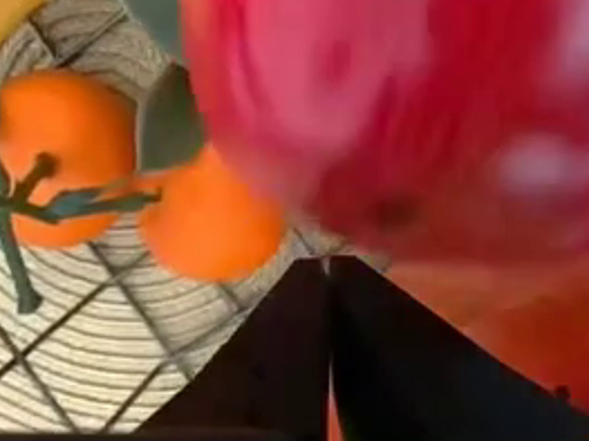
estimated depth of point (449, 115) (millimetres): 96
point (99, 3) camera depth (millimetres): 189
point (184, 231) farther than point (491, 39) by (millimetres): 68
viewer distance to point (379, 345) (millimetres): 78
